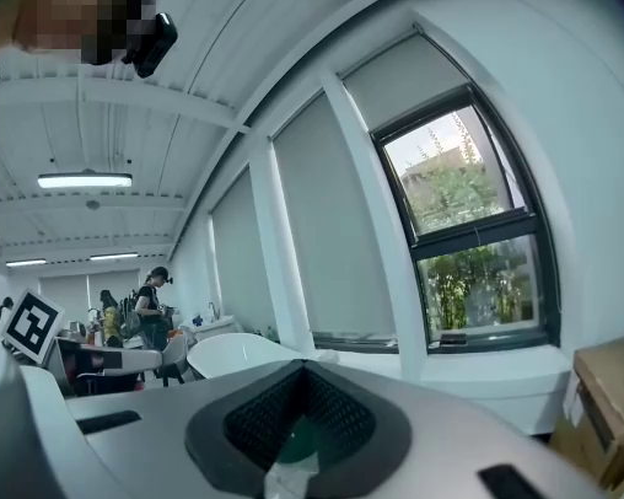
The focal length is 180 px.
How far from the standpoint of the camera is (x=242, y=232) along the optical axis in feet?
7.001

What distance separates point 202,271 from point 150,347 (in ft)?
4.950

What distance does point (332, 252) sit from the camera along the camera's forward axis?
50.95 inches

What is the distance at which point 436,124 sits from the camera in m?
0.945

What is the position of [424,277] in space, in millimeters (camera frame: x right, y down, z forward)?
(691, 157, 1038)

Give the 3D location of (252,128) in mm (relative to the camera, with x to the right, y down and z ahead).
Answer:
(-587, -1241, 1691)

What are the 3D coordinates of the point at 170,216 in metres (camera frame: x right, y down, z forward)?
(-2.785, -0.710, 3.131)

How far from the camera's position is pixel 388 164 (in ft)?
3.642

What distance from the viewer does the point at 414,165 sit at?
104.5 centimetres

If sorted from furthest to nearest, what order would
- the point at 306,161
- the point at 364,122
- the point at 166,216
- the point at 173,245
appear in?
the point at 173,245 → the point at 166,216 → the point at 306,161 → the point at 364,122

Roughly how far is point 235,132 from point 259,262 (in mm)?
1388

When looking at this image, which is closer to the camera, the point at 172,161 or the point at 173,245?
the point at 172,161

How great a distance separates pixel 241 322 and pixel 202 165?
2.188 m

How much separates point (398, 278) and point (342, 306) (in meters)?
0.521

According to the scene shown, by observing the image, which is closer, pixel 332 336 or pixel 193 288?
pixel 332 336

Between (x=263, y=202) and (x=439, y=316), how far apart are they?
62.18 inches

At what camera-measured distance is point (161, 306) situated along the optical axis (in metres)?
1.643

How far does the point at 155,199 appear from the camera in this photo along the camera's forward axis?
242.3 centimetres

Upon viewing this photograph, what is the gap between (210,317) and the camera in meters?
2.179

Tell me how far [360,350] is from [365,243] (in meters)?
0.778

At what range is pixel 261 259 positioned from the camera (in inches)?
73.78

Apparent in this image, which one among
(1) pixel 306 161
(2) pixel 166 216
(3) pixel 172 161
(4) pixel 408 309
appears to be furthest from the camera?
(2) pixel 166 216

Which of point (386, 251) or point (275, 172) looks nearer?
point (386, 251)
